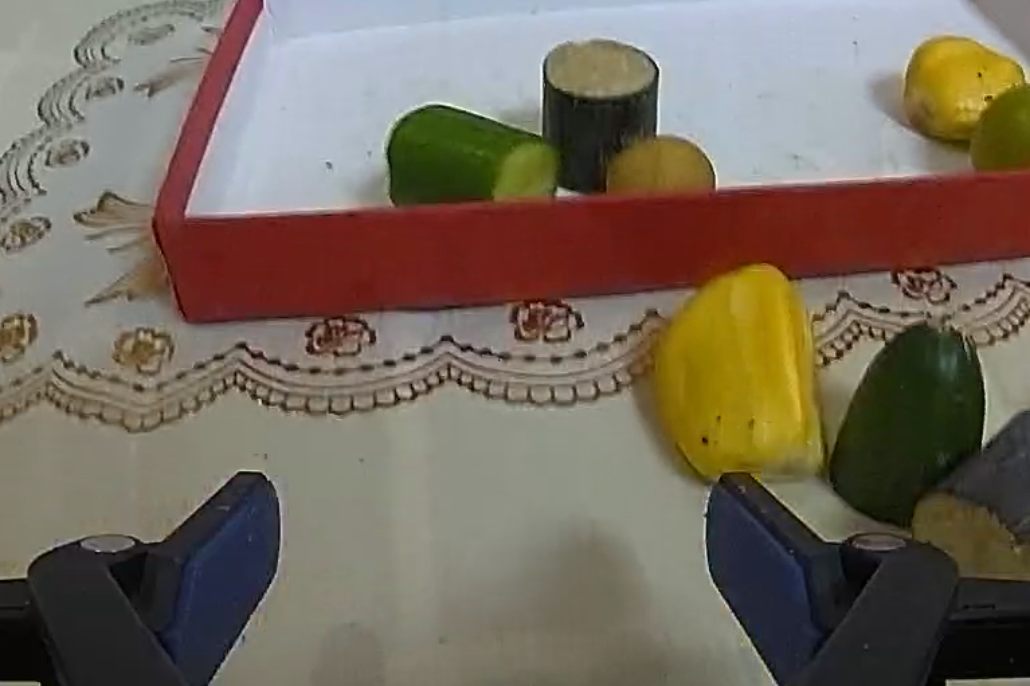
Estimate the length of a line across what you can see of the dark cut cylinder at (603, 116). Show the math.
Actual size ≈ 3.2 cm
Edge pixels: (543, 116), (656, 116)
Size in the image = 656 - 543 = 113 px
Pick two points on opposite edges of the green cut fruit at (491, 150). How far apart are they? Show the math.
Actual size ≈ 4.3 cm
Edge pixels: (386, 156), (550, 147)
Size in the image = √((550 - 386)² + (156 - 147)²) = 164 px
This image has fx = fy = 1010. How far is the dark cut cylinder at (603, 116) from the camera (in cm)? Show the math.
Depth = focal length · actual size / size in the image = 1010 · 3.2 / 113 = 28.6 cm
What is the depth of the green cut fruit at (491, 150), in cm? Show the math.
Depth = focal length · actual size / size in the image = 1010 · 4.3 / 164 = 26.5 cm
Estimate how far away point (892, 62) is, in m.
0.362
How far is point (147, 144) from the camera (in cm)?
34.4
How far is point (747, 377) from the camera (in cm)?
20.7
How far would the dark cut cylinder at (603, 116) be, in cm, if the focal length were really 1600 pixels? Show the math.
Depth = focal length · actual size / size in the image = 1600 · 3.2 / 113 = 45.3 cm
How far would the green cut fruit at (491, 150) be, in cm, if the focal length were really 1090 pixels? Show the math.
Depth = focal length · actual size / size in the image = 1090 · 4.3 / 164 = 28.6 cm
